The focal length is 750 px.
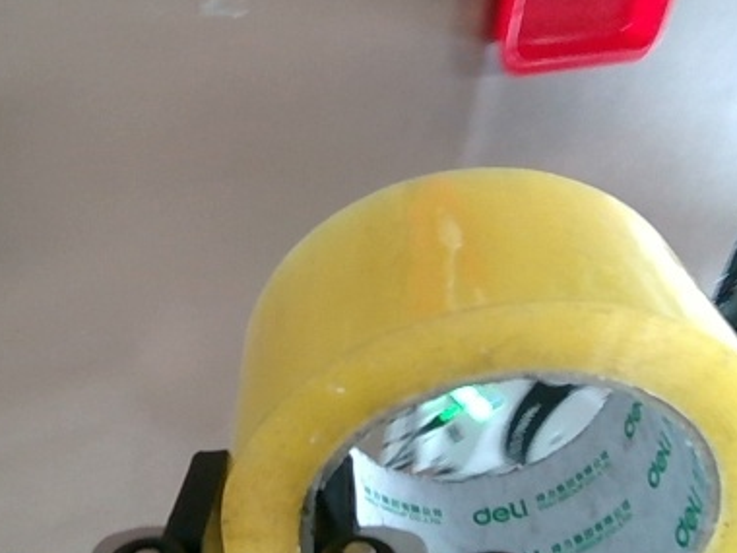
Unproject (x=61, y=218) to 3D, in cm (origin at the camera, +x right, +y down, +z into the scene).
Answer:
(-22.2, -4.2, 52.8)

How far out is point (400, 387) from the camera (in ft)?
0.408

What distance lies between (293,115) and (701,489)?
1.683 feet

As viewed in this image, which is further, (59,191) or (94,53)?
(59,191)

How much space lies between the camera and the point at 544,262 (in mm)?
125

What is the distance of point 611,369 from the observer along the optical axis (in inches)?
4.95

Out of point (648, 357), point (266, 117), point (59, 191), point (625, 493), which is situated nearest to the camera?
point (648, 357)

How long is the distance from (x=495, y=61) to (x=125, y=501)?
560mm

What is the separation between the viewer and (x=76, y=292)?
0.568m

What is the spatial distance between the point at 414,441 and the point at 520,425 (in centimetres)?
16.5

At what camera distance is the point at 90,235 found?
55.1cm

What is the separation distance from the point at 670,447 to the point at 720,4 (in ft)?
3.210

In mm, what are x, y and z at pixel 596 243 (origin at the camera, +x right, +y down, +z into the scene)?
(39, -6, 133)

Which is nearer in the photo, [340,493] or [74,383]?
[340,493]

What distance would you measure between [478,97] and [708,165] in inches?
23.68

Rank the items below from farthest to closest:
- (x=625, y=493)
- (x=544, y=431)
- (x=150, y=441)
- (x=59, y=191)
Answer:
(x=544, y=431), (x=150, y=441), (x=59, y=191), (x=625, y=493)

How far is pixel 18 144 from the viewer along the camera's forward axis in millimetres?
481

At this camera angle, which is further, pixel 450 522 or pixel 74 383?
pixel 74 383

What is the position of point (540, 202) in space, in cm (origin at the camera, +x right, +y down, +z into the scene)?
(3.1, -1.4, 14.0)

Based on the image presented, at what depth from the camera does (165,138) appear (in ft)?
1.809

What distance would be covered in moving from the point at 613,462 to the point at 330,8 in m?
0.485

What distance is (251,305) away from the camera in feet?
2.286

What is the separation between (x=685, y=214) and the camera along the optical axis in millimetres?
1216
